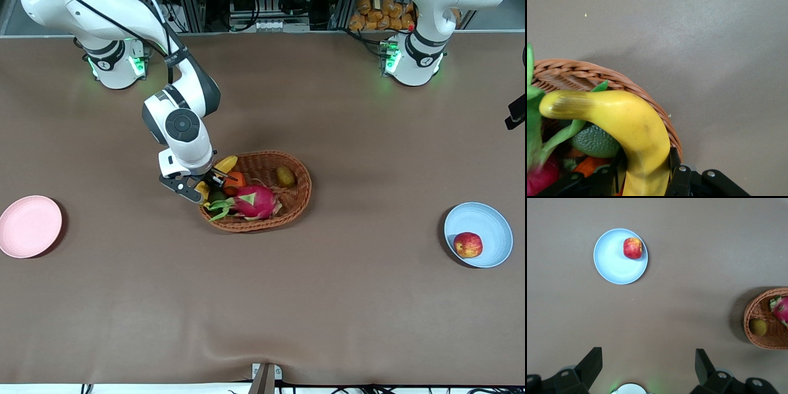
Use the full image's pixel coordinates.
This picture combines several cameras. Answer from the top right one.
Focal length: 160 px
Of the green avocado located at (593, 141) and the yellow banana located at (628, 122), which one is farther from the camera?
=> The green avocado.
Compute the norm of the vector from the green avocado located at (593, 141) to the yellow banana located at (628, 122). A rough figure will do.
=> ~5 cm.
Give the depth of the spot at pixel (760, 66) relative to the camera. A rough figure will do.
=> ~22 cm.
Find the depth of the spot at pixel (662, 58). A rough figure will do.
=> ~21 cm.
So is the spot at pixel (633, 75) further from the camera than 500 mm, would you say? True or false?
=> False.
